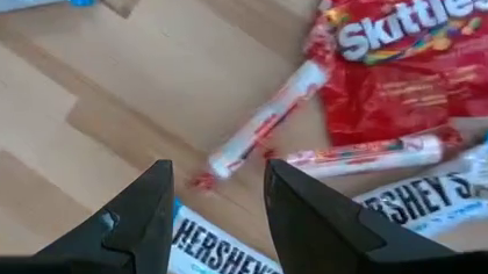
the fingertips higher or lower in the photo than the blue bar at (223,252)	higher
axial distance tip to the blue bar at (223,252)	4.2 centimeters
